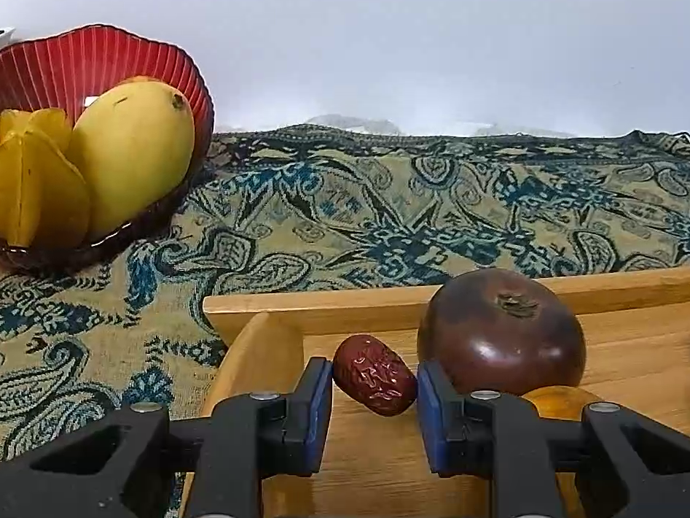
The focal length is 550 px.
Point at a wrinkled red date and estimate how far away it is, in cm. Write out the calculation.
Pixel: (366, 367)
Edge pixels: (357, 400), (392, 350)
Size in pixels = √((392 - 357)² + (400 - 350)²) = 61 px
Actual size ≈ 1.8 cm
Depth = focal length × actual size / size in pixels = 550 × 1.8 / 61 = 16.2 cm
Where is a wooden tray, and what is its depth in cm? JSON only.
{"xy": [657, 360], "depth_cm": 23.2}
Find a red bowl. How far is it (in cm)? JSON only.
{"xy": [87, 60], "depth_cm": 38.5}
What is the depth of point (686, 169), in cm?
47.1
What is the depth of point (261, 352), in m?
0.207
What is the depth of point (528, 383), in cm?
18.0
